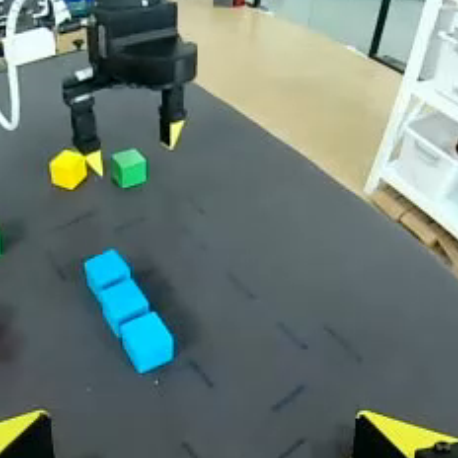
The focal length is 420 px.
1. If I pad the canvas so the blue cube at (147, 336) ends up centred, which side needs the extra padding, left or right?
left
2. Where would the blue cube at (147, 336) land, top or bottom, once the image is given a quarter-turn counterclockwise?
bottom
